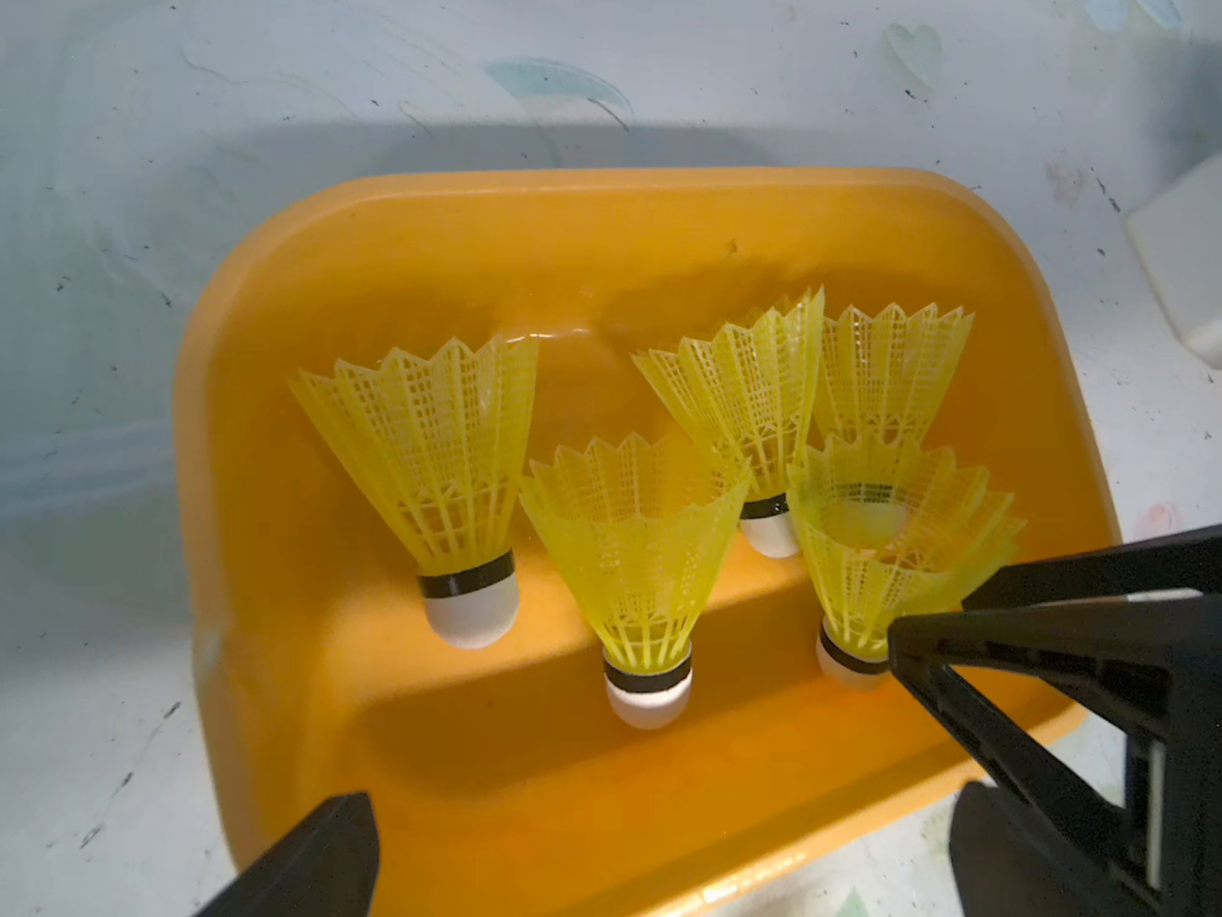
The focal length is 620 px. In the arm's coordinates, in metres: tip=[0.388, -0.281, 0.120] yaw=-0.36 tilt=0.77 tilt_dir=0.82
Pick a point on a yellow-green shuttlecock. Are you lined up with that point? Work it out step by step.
Yellow-green shuttlecock: pixel (733, 382)
Where the gripper would land if lowered straight down: (544, 700)
Gap right in the picture ≈ 0.043 m
Gap up in the picture ≈ 0.087 m
Picture right, in the arm's axes = (cos(yaw), sin(yaw)) = (cos(-0.36), sin(-0.36)) = (0.936, -0.352)
Picture up, in the arm's axes = (-sin(yaw), cos(yaw)) = (0.352, 0.936)
Move = gap right * picture right + gap up * picture up = 0.043 * (0.936, -0.352) + 0.087 * (0.352, 0.936) = (0.071, 0.066) m
New position = tip + move = (0.388, -0.281) + (0.071, 0.066) = (0.459, -0.215) m
Length of the move = sqrt(0.071^2 + 0.066^2) = 0.097 m
Lined up (within 0.02 m)? 0.097 >= 0.02, so no
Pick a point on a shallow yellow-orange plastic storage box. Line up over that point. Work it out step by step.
Shallow yellow-orange plastic storage box: pixel (568, 831)
Where the gripper would land if lowered straight down: (544, 700)
Gap right in the picture ≈ 0.005 m
Gap up in the picture ≈ -0.029 m
Picture right, in the arm's axes = (cos(yaw), sin(yaw)) = (cos(-0.36), sin(-0.36)) = (0.936, -0.352)
Picture up, in the arm's axes = (-sin(yaw), cos(yaw)) = (0.352, 0.936)
Move = gap right * picture right + gap up * picture up = 0.005 * (0.936, -0.352) + (-0.029) * (0.352, 0.936) = (-0.006, -0.029) m
New position = tip + move = (0.388, -0.281) + (-0.006, -0.029) = (0.382, -0.310) m
Length of the move = sqrt((-0.006)^2 + (-0.029)^2) = 0.030 m
Lined up to begin with (within 0.02 m)? 0.030 >= 0.02, so no
